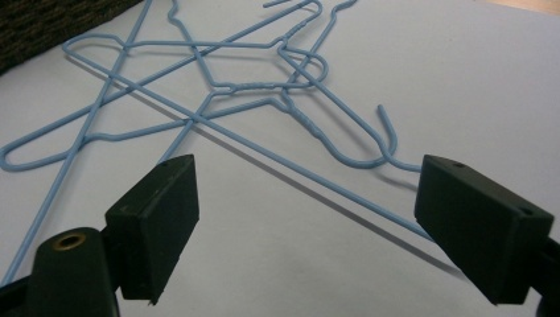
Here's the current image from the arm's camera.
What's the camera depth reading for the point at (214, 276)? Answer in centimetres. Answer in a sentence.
The point at (214, 276) appears at a camera distance of 16.2 cm.
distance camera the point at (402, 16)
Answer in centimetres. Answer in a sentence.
In this image, the depth of the point at (402, 16) is roughly 30.3 cm.
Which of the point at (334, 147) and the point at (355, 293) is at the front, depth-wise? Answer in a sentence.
Of the two, the point at (334, 147) and the point at (355, 293), the one nearest the camera is the point at (355, 293).
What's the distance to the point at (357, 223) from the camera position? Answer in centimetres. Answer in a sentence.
The estimated depth of the point at (357, 223) from the camera is 17.5 cm.
